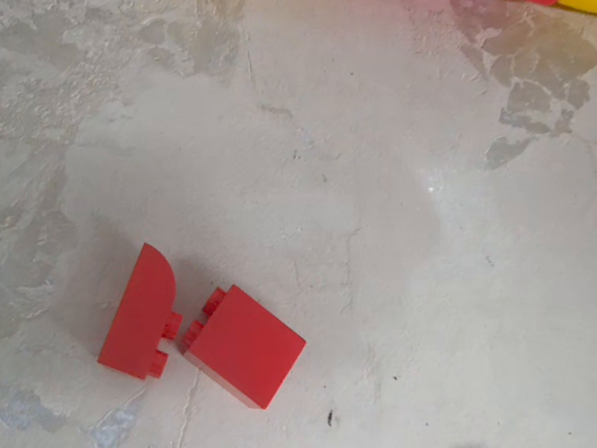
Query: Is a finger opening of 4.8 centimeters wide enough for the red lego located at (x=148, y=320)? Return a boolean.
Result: true
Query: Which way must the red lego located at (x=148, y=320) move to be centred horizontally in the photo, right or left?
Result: right
